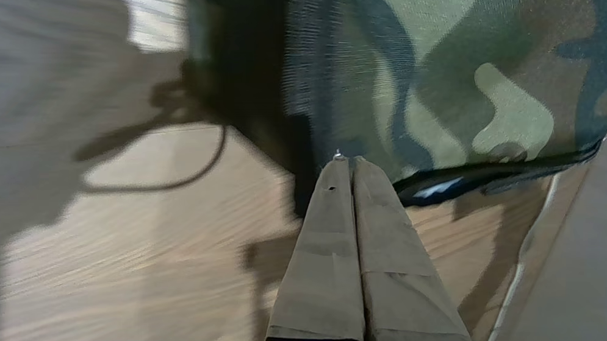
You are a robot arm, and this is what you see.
Input: Which lies at a shorter distance from the camera: the spot at pixel (575, 182) or the spot at pixel (491, 153)?
Output: the spot at pixel (491, 153)
Input: Let me know the depth of the spot at pixel (66, 57). A rough figure will do.
Output: about 276mm
Input: Which of the spot at pixel (599, 166) and the spot at pixel (99, 81) is at the greater distance from the camera?
Output: the spot at pixel (599, 166)
Input: Which one's nearer, the spot at pixel (456, 283) or the spot at pixel (75, 237)?
Output: the spot at pixel (75, 237)
Input: Could you tell me how far apart the spot at pixel (491, 153) and the spot at pixel (99, 81) really are? A rough figure will do.
Output: about 276mm
Input: Checking: how far is the spot at pixel (66, 57) from the spot at pixel (599, 166)? A rough figure will do.
Output: about 856mm
